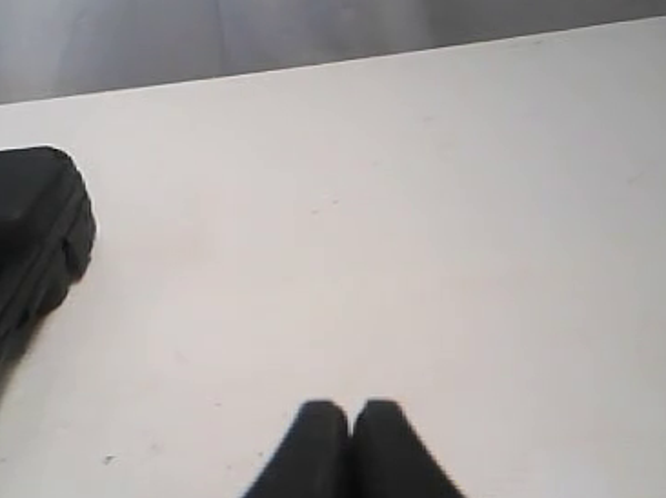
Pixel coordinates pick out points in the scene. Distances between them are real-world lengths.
Between the point at (472, 64) and the point at (190, 473), the distance is 39 cm.
From the lens, the point at (190, 473) is about 36 cm away.
The estimated depth of the point at (472, 64) from the camera is 64 cm.
The z-distance from the camera to the point at (412, 157) is 54 cm.
